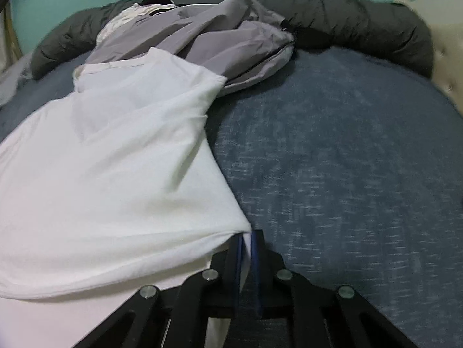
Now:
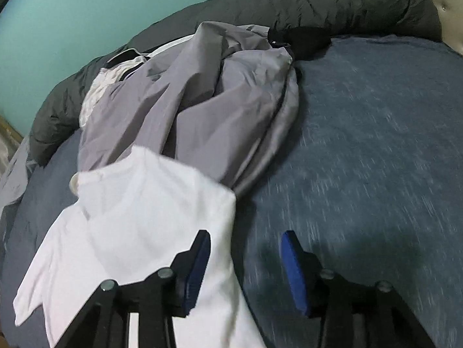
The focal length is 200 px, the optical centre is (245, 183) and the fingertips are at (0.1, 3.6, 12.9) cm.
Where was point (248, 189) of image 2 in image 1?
[234, 91]
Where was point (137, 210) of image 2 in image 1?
[137, 86]
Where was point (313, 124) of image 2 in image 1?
[295, 79]
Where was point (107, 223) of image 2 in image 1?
[102, 93]
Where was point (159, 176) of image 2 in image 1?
[169, 67]
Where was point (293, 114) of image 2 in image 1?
[282, 64]
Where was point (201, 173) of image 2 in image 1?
[204, 69]
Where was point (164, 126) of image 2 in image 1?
[181, 43]
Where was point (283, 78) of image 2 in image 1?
[282, 43]
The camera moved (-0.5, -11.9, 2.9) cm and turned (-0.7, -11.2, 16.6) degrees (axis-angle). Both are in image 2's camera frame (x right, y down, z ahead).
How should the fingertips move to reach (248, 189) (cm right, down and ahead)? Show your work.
Same point in image 1: (234, 91)
Lens distortion: small
Without the rotation = (234, 91) rotated by (0.7, 11.2, -16.6) degrees = (246, 90)
Disparity in y = 90 - 189 = -99 px
Pixels from centre = 90 - 183 = -93 px
Depth = (focal length * move down - pixels from centre * move ahead) / disparity = (200 * (-11.9) - (-93) * 2.9) / (-99) = (-2380 - (-269.7)) / (-99) = -2110.3 / (-99) = 21.3 cm
Right of the camera = (x - centre x) * depth / focal length = (248 - 245) * 21.3 / 200 = 0.3 cm
Down from the camera = (y - centre y) * depth / focal length = (189 - 183) * 21.3 / 200 = 0.6 cm
Offset = (right, down, depth) - fingertips = (0.3, 0.6, 21.3) - (0.1, 3.6, 12.9) = (0.2, -3.0, 8.4) cm
Is that point where the fingertips would close? no
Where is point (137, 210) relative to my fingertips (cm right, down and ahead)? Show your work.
Same point in image 1: (137, 86)
Lens distortion: too large to triangulate
Estimated depth ~ 19.8 cm
Right of the camera ~ -12.0 cm
Down from the camera ~ 3.0 cm
Offset = (right, down, depth) - fingertips = (-12.0, 3.0, 19.8) - (0.1, 3.6, 12.9) = (-12.1, -0.6, 6.9) cm
Is that point where the fingertips would close? no
